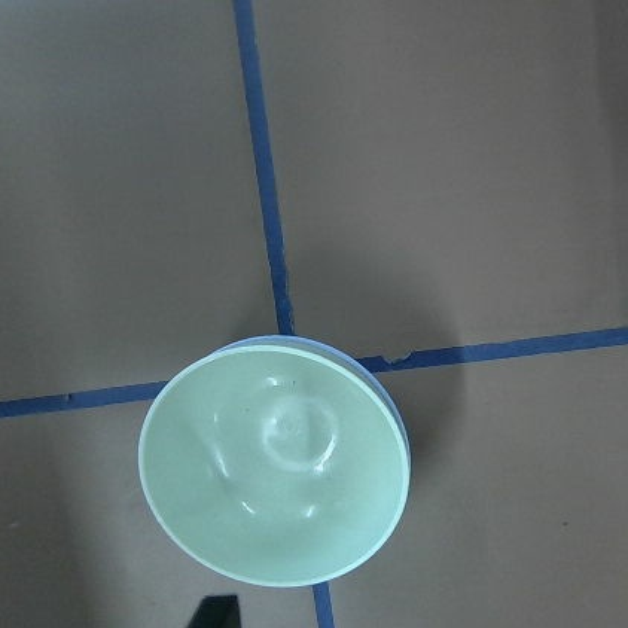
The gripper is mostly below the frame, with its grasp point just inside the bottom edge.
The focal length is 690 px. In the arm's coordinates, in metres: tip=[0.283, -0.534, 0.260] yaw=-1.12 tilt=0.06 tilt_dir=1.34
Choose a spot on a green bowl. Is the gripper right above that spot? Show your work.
Green bowl: pixel (276, 445)
Spot straight below the gripper: (441, 429)
Offset right in the image ≈ -0.097 m
Offset up in the image ≈ -0.007 m
Image right, in the arm's axes = (cos(yaw), sin(yaw)) = (cos(-1.12), sin(-1.12)) = (0.436, -0.900)
Image up, in the arm's axes = (-sin(yaw), cos(yaw)) = (0.900, 0.436)
Move = offset right × image right + offset up × image up = -0.097 × (0.436, -0.900) + (-0.007) × (0.900, 0.436) = (-0.049, 0.084) m
Target = tip + move = (0.283, -0.534) + (-0.049, 0.084) = (0.234, -0.450) m
Length of the move = √((-0.049)² + 0.084²) = 0.097 m
Lined up (within 0.02 m)? 0.097 ≥ 0.02, so no
